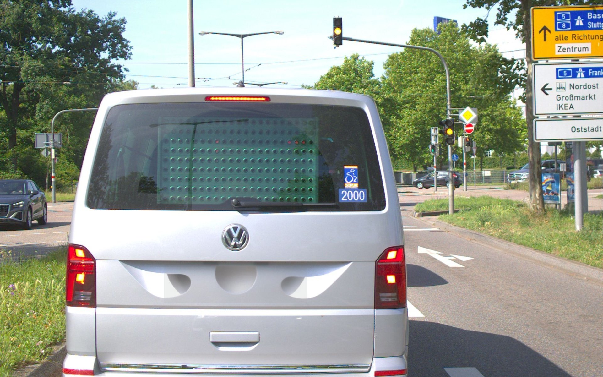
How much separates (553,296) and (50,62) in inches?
2639

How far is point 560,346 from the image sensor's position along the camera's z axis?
9.48m

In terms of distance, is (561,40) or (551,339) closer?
(551,339)

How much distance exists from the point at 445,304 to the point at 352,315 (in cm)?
732

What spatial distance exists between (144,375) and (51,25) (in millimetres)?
73539

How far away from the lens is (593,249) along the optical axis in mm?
18238

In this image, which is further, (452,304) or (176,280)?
(452,304)

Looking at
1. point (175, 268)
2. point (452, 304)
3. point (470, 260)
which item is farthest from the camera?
point (470, 260)

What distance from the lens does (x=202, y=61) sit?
104 ft

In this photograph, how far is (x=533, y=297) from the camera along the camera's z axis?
43.7ft

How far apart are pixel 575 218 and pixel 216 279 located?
74.4 ft

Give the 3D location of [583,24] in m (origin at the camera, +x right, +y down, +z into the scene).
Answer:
(6.13, -3.42, 23.24)

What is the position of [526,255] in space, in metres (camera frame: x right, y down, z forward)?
(4.26, 1.31, 20.14)

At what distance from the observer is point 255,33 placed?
6762 centimetres

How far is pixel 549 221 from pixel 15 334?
19.8 metres

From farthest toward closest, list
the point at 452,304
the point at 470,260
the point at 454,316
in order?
the point at 470,260 > the point at 452,304 > the point at 454,316

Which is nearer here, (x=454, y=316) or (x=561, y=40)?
(x=454, y=316)

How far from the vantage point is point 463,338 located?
32.4ft

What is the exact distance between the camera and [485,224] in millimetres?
26420

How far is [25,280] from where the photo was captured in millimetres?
11759

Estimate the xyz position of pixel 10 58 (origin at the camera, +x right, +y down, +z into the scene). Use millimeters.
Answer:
(-20380, -8791, 75779)

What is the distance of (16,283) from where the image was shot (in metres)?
11.5

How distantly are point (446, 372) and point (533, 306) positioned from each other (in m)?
4.46
